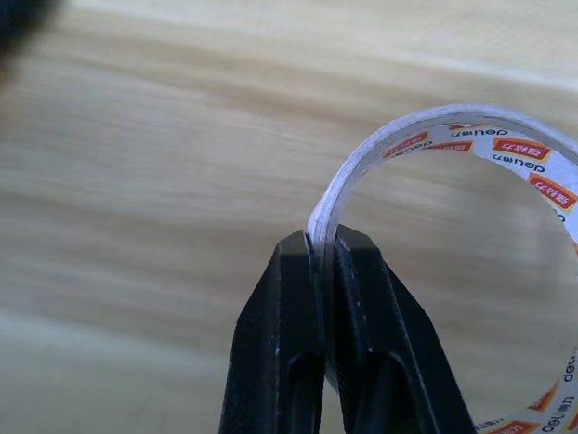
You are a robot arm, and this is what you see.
- Which sits further from the lens, the surface at (175, 138) or the tape near (475, 134)?
[a] the tape near (475, 134) [b] the surface at (175, 138)
- [b] the surface at (175, 138)
- What's the z-distance of the surface at (151, 236) from the camera?
[a] 134 mm [b] 377 mm [c] 225 mm
- [a] 134 mm
- Estimate the distance that separates the tape near (475, 134) and the surface at (175, 138).
[a] 72 mm [b] 107 mm
- [b] 107 mm
- Compute the norm of the vector from the surface at (125, 342) to the surface at (161, 337).
- 12 mm
- Estimate how far the surface at (151, 236) lies from the surface at (180, 215) in the physical scene.
- 13 mm
- Is the camera more than 100 mm away from the surface at (306, 111)?
[a] Yes [b] No
- [a] Yes
- what depth is the surface at (237, 360) at
[a] 62 mm [b] 39 mm [c] 97 mm
- [a] 62 mm
- Give the 3D distance separating the surface at (306, 111) and the surface at (237, 360).
[a] 112 mm [b] 65 mm [c] 38 mm [d] 192 mm
- [a] 112 mm
